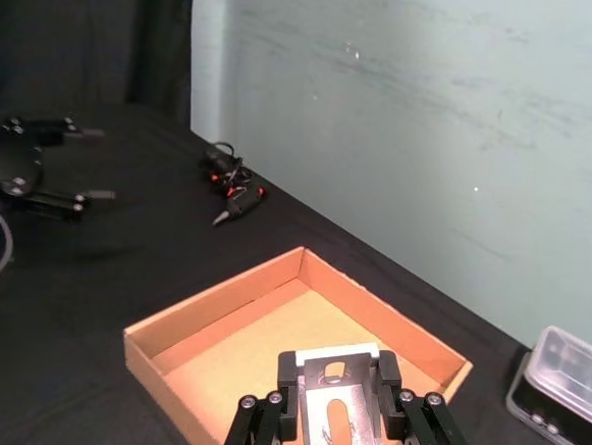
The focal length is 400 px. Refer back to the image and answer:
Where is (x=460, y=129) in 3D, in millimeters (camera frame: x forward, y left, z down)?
(687, -284, -161)

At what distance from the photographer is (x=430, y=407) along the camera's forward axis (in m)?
0.13

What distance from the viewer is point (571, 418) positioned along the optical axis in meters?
0.32

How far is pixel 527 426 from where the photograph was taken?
341 mm

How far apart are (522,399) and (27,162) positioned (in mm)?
457

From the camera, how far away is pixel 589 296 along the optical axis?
61.0 centimetres

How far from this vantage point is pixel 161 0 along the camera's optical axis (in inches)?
33.63

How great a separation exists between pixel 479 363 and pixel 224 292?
26.2 cm

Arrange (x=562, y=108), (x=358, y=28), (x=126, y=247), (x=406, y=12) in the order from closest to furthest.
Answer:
1. (x=126, y=247)
2. (x=562, y=108)
3. (x=406, y=12)
4. (x=358, y=28)

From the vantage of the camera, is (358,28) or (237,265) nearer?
(237,265)

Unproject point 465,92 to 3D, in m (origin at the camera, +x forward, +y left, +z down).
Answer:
(0.665, -0.284, -0.218)

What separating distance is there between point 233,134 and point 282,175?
0.698 ft

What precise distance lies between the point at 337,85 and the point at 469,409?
0.68 metres

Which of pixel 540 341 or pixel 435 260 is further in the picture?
pixel 435 260

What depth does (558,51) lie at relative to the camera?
560 mm

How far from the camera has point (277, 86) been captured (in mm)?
968

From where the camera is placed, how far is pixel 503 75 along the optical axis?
618 millimetres

